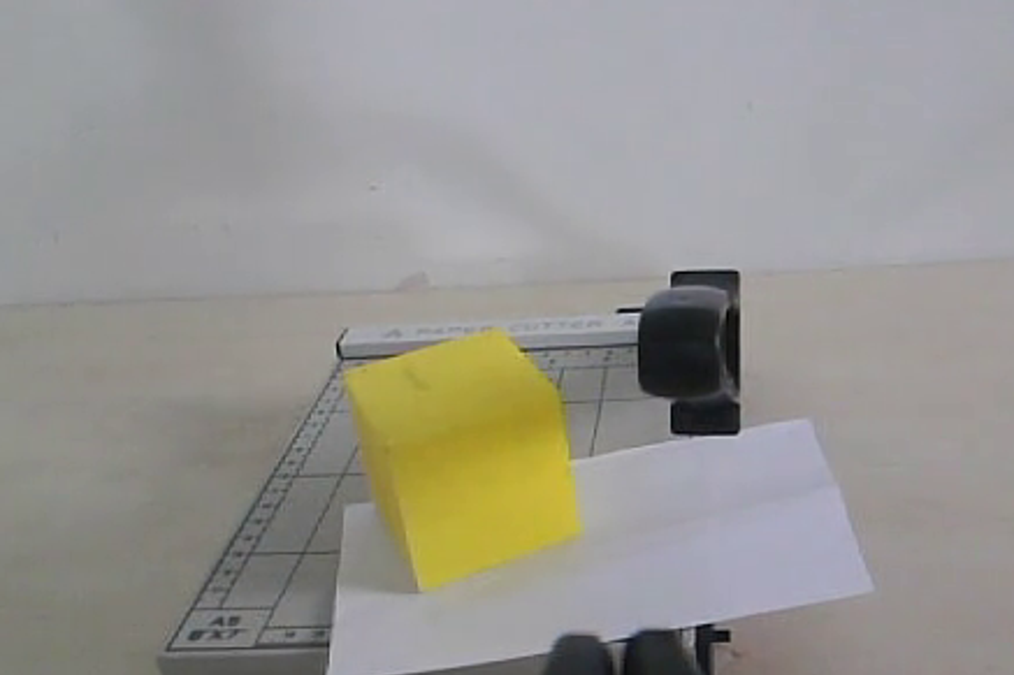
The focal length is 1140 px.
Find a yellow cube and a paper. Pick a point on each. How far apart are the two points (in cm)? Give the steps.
Yellow cube: at (458, 421), depth ≈ 37.3 cm
Paper: at (701, 527), depth ≈ 40.5 cm
Gap across the image ≈ 9.0 cm
Depth gap = 40.5 - 37.3 = 3.2 cm
Straight-line distance = √(gap across the image² + depth gap²) = √(9.0² + 3.2²) = 9.6 cm
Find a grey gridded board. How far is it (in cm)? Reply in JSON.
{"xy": [242, 659], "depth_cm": 37.9}
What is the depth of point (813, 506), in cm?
40.3
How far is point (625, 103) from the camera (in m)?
0.633
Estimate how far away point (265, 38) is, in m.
0.634
